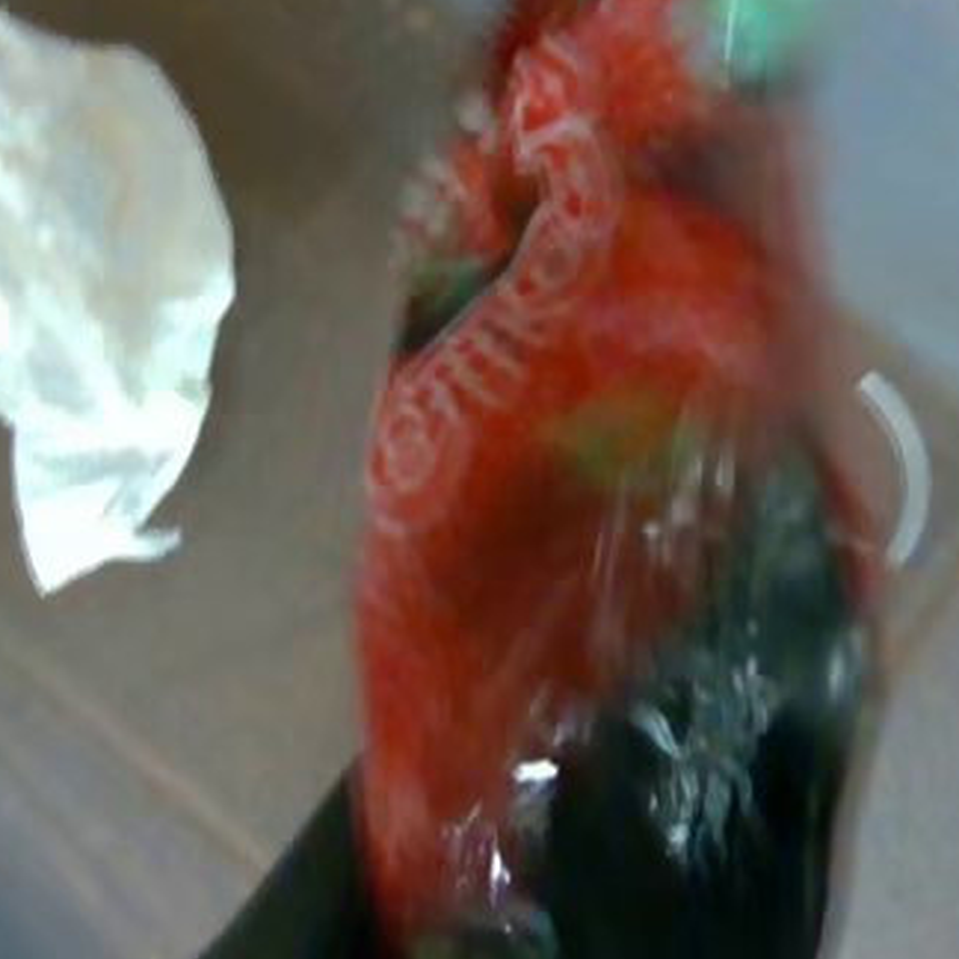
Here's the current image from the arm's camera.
> Estimate the sideways and vertical offset of the crumpled white napkin at x=42, y=256 from the gripper's line of sight. Use millimetres. A rough figure will do. Format: JSON Count right and down as positive.
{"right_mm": -73, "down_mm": -32}
> How far is the crumpled white napkin at x=42, y=256 beyond where the jaws currently end, along the gripper axis? Use millimetres. A rough figure will do. Format: JSON
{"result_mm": 86}
